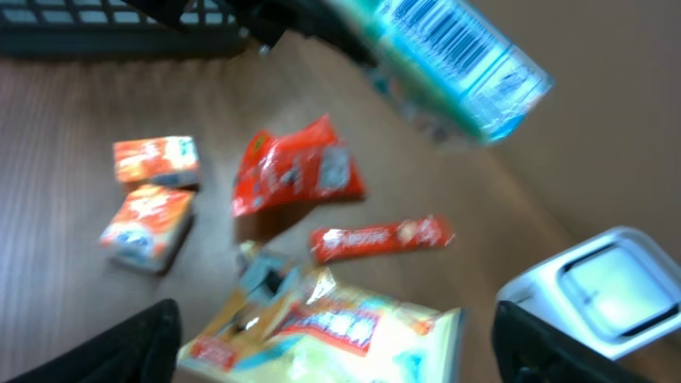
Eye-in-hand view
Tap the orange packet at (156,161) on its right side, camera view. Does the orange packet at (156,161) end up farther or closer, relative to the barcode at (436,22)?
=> farther
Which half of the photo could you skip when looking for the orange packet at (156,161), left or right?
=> right
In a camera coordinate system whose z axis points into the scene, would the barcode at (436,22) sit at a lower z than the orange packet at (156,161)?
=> yes
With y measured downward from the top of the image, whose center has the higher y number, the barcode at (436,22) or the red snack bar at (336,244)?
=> the red snack bar
